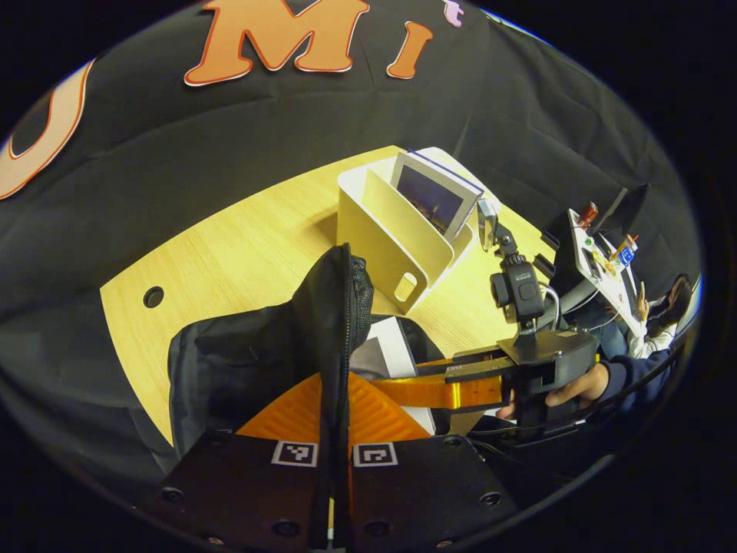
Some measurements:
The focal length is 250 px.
Locate the cream bookshelf and estimate the distance from the camera (mm).
=> (386, 230), 356 mm
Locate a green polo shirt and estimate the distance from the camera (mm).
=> no green polo shirt in this image
Estimate the camera's range to the spot at pixel (309, 118). Use mm.
=> 469
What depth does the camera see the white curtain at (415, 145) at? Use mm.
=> not in the image
